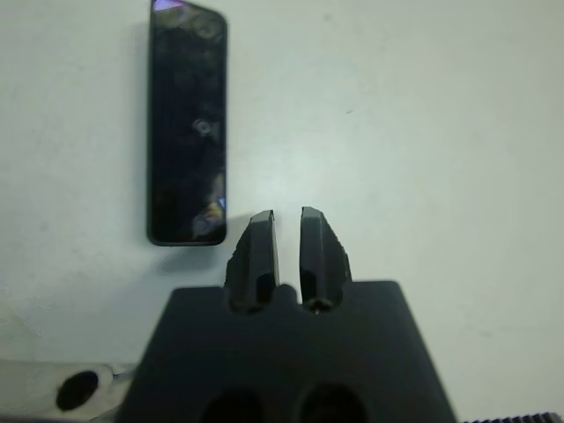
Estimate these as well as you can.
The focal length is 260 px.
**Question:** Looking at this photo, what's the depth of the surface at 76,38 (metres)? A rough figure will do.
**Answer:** I'd estimate 0.09 m.

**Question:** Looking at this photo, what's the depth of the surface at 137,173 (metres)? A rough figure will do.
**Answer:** I'd estimate 0.10 m.

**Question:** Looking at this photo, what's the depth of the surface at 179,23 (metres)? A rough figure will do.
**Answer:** I'd estimate 0.10 m.

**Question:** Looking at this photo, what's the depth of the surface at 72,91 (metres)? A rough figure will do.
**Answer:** I'd estimate 0.09 m.

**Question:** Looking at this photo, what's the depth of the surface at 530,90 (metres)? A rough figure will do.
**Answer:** I'd estimate 0.26 m.

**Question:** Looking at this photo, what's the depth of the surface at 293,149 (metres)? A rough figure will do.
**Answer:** I'd estimate 0.13 m.

